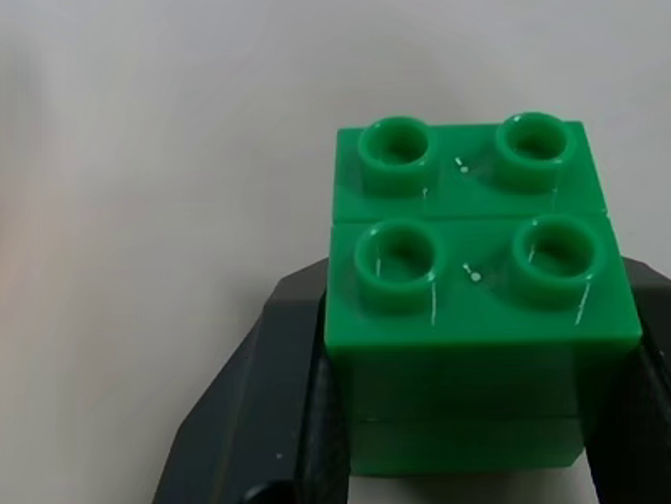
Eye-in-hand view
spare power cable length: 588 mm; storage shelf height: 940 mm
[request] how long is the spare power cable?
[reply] 588 mm
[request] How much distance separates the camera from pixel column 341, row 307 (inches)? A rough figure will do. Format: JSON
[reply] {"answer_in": 3}
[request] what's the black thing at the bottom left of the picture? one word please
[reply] gripper
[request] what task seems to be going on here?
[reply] gripping some toy bricks
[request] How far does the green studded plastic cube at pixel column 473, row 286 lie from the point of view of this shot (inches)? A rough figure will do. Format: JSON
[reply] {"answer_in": 3}
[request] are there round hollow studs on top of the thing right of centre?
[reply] yes, there are four round hollow studs on top.
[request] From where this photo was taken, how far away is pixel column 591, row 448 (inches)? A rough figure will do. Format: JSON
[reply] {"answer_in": 3}
